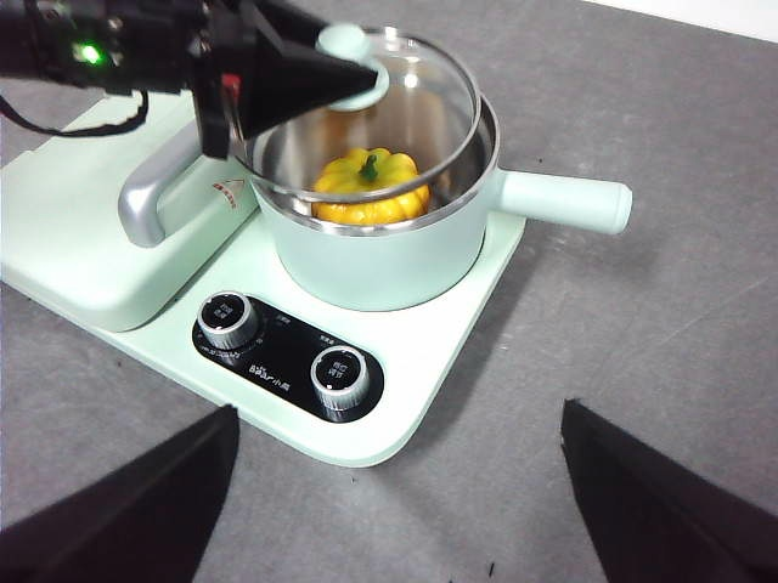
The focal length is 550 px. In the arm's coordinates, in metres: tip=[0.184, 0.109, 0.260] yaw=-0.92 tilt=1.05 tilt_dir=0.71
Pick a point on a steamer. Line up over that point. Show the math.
Steamer: pixel (390, 261)
Spot straight below the gripper: below the image
Error right in the image ≈ -0.017 m
Error up in the image ≈ 0.159 m
Image right, in the arm's axes = (cos(yaw), sin(yaw)) = (cos(-0.92), sin(-0.92)) = (0.606, -0.796)
Image up, in the arm's axes = (-sin(yaw), cos(yaw)) = (0.796, 0.606)
Move = error right × image right + error up × image up = -0.017 × (0.606, -0.796) + 0.159 × (0.796, 0.606) = (0.116, 0.110) m
Goal = tip + move = (0.184, 0.109) + (0.116, 0.110) = (0.300, 0.219) m
Distance to move = √(0.116² + 0.110²) = 0.160 m
Lined up already (within 0.02 m)? 0.160 ≥ 0.02, so no
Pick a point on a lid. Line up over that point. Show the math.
Lid: pixel (400, 102)
Spot straight below the gripper: below the image
Error right in the image ≈ -0.009 m
Error up in the image ≈ 0.281 m
Image right, in the arm's axes = (cos(yaw), sin(yaw)) = (cos(-0.92), sin(-0.92)) = (0.606, -0.796)
Image up, in the arm's axes = (-sin(yaw), cos(yaw)) = (0.796, 0.606)
Move = error right × image right + error up × image up = -0.009 × (0.606, -0.796) + 0.281 × (0.796, 0.606) = (0.218, 0.177) m
Goal = tip + move = (0.184, 0.109) + (0.218, 0.177) = (0.402, 0.286) m
Distance to move = √(0.218² + 0.177²) = 0.281 m
Lined up already (within 0.02 m)? 0.281 ≥ 0.02, so no
